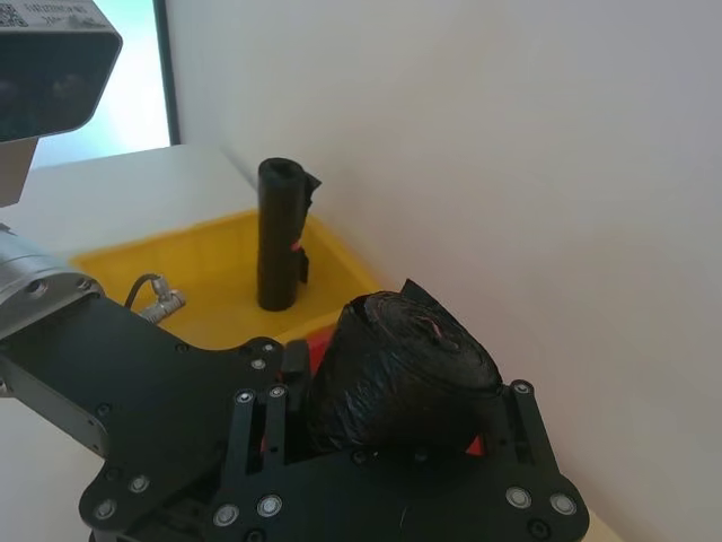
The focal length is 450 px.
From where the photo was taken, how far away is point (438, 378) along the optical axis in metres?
0.113

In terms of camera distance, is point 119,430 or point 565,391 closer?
point 119,430

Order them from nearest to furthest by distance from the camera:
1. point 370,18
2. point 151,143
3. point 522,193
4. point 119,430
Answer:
point 119,430
point 522,193
point 370,18
point 151,143

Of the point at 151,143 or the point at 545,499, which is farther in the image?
the point at 151,143

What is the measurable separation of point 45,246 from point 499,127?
0.487 metres

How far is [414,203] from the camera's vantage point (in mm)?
393

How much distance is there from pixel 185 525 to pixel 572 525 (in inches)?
3.80

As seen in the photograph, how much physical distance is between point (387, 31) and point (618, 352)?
296 millimetres

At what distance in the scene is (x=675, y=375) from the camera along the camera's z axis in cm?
25.8

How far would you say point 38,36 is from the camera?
0.327ft

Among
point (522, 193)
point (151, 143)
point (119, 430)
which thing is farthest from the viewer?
point (151, 143)

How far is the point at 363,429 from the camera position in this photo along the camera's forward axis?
0.119 meters

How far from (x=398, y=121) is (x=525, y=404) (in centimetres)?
29.6

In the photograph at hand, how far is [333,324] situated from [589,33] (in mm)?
272

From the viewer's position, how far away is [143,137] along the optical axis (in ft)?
2.699

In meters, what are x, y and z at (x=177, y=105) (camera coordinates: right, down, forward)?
(-0.342, -0.305, 0.812)

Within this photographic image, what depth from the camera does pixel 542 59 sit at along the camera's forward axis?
26.6 centimetres

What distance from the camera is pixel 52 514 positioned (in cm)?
31.0

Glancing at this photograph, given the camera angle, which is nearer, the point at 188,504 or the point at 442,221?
the point at 188,504

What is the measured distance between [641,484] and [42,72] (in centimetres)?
38.1

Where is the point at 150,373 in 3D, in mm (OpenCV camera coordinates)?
(-72, 35, 150)

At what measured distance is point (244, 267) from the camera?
0.487m

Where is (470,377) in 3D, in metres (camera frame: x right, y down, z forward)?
(0.030, 0.030, 0.122)
